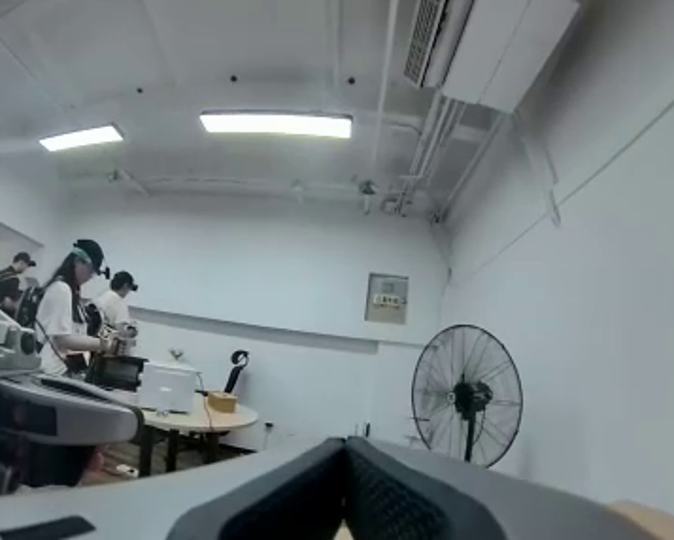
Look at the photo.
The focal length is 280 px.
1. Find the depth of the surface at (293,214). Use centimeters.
337.7
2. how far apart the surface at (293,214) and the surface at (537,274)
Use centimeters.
262.5
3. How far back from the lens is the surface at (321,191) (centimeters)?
329.1
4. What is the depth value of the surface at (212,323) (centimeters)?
304.1
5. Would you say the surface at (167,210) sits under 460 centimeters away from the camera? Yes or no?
Yes.
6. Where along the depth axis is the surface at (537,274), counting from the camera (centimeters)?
151.2
